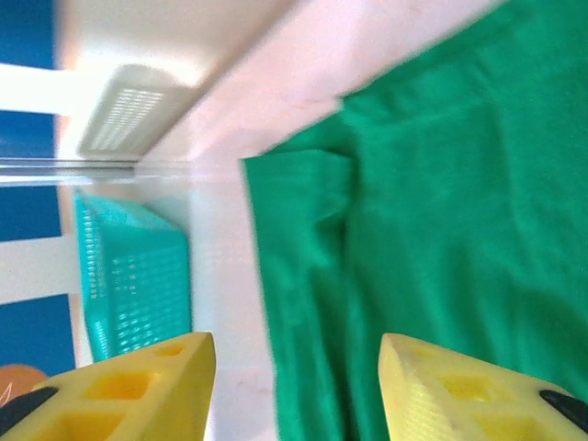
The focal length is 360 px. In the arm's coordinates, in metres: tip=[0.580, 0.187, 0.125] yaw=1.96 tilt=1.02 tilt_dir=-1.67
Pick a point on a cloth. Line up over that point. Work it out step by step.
Cloth: at (424, 215)
Spot straight below the gripper: (482, 297)
Gap right in the image ≈ -0.028 m
Gap up in the image ≈ 0.033 m
Image right, in the arm's axes = (cos(yaw), sin(yaw)) = (cos(1.96), sin(1.96)) = (-0.379, 0.925)
Image up, in the arm's axes = (-sin(yaw), cos(yaw)) = (-0.925, -0.379)
Move = gap right × image right + gap up × image up = -0.028 × (-0.379, 0.925) + 0.033 × (-0.925, -0.379) = (-0.020, -0.038) m
New position = tip + move = (0.580, 0.187) + (-0.020, -0.038) = (0.560, 0.149) m
Length of the move = √((-0.020)² + (-0.038)²) = 0.043 m
Lined up to begin with (within 0.02 m)? 0.043 ≥ 0.02, so no
